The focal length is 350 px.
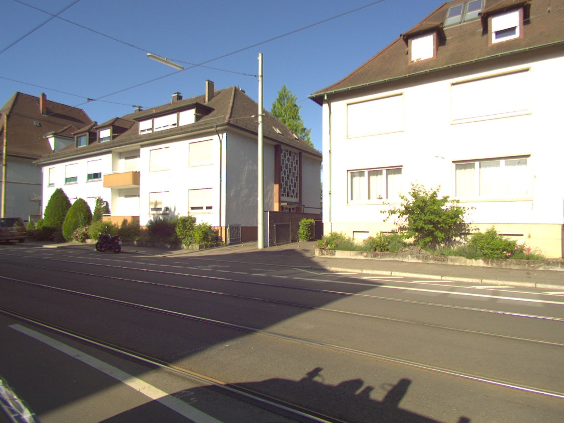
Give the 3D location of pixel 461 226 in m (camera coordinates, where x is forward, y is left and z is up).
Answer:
(13.98, -7.12, -0.59)

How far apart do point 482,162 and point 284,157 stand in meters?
14.6

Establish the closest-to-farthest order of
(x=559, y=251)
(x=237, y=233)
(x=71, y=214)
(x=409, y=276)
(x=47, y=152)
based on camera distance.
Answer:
(x=409, y=276) → (x=559, y=251) → (x=237, y=233) → (x=71, y=214) → (x=47, y=152)

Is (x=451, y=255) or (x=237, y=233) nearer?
(x=451, y=255)

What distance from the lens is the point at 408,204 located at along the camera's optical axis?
1505cm

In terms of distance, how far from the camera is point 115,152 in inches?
1060

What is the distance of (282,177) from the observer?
84.5 ft

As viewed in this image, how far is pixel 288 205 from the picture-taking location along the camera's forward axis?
26425mm

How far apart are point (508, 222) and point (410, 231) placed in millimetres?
3517

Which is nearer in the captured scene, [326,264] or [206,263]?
[326,264]

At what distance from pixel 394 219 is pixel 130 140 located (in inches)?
824

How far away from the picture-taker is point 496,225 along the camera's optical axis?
1336 cm

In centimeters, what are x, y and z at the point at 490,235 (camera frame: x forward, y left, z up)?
(1193, -705, -79)

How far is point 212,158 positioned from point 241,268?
10.4 meters

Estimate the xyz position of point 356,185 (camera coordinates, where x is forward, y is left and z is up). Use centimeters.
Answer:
(1696, -361, 122)

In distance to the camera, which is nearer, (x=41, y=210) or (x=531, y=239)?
(x=531, y=239)

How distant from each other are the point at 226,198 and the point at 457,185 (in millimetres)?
12328

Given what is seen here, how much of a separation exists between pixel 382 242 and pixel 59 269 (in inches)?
478

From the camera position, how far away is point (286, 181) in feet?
85.9

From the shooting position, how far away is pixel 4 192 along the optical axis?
33.9 meters

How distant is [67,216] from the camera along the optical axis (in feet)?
87.5

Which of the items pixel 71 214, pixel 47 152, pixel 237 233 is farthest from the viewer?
pixel 47 152

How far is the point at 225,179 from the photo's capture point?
2091cm
